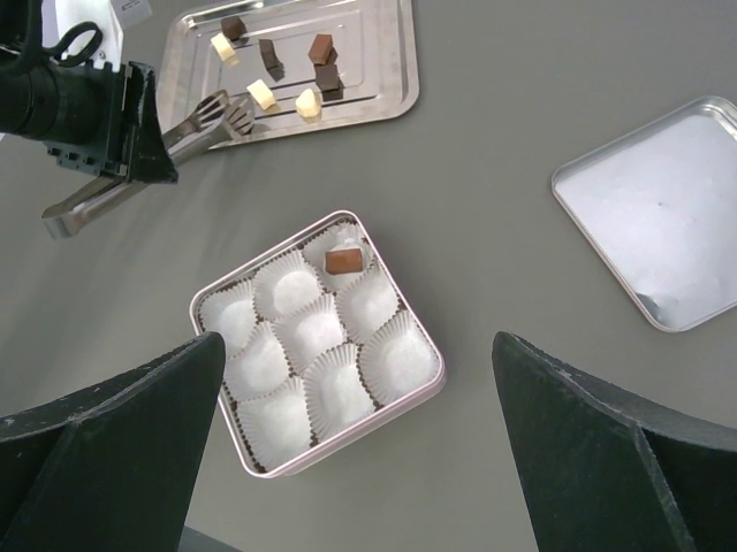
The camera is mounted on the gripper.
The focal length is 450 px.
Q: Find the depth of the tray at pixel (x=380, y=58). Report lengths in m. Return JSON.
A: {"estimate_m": 0.554}
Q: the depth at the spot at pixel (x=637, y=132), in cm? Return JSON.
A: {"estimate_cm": 44.7}
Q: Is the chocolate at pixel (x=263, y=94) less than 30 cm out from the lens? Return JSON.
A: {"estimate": false}
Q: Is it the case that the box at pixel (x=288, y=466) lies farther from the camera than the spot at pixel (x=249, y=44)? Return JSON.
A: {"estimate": false}
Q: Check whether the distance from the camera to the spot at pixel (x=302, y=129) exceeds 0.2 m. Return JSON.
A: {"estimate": true}
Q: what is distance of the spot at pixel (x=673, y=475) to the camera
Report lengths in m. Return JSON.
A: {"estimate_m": 0.063}
